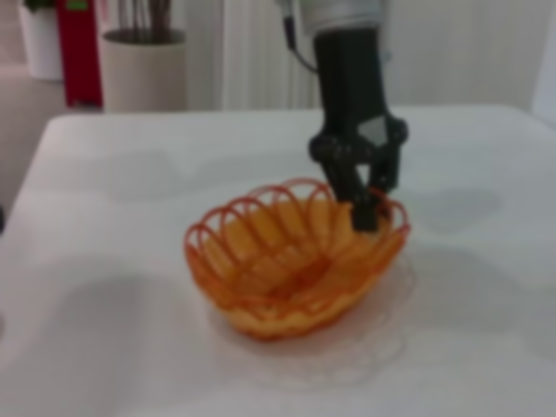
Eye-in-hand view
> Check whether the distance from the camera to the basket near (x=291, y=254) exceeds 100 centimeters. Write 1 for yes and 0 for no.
0
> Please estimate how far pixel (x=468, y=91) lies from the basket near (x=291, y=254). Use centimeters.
~72.0 centimeters
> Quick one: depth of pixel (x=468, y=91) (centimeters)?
~111.6 centimeters
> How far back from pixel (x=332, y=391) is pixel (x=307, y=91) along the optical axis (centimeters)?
~135.4 centimeters
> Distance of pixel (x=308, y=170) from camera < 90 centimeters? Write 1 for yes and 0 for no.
1
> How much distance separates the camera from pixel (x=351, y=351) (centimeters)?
~41.2 centimeters
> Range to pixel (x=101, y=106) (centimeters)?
~316.3 centimeters
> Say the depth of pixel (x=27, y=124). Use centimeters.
~293.4 centimeters
